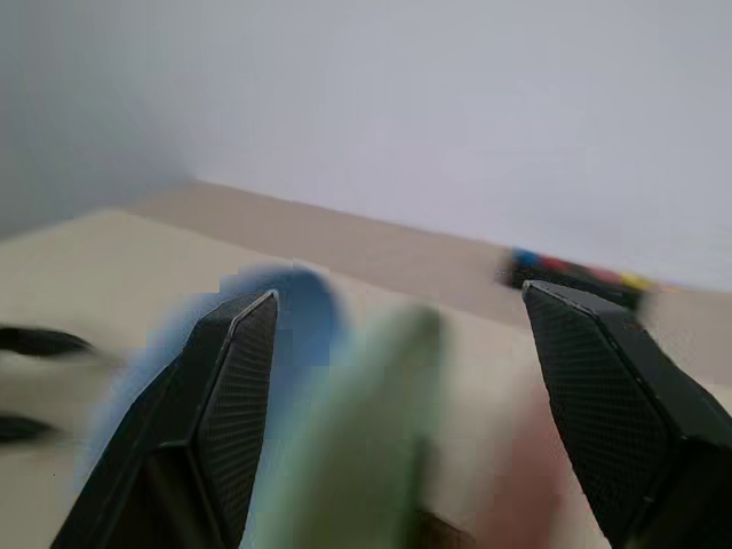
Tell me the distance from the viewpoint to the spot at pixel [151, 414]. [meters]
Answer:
0.060 m
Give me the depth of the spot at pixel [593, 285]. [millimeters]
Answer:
540 mm
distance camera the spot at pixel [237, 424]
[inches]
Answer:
2.7 in
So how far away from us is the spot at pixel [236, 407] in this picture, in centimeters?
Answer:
6.9 cm
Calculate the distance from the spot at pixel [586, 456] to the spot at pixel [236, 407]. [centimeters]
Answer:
5.8 cm
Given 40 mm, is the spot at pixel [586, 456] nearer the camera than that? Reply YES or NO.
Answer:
NO
